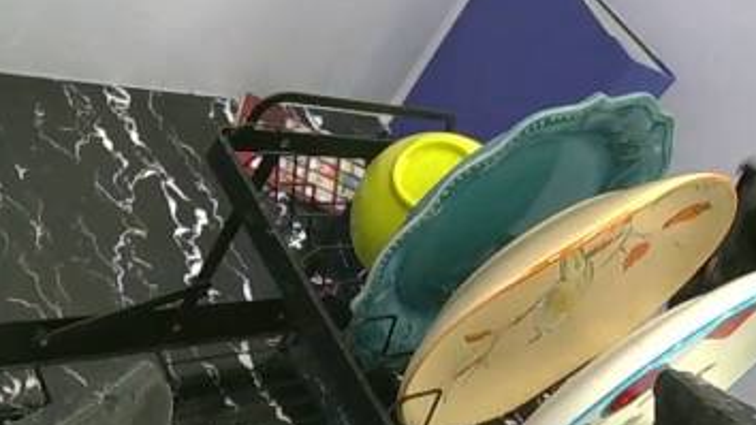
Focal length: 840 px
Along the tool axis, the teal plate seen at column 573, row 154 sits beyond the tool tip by 24.0 centimetres.
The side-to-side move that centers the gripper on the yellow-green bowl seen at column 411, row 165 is 0.9 centimetres to the left.
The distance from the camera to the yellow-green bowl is 48.9 centimetres.
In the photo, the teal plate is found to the right of the gripper.
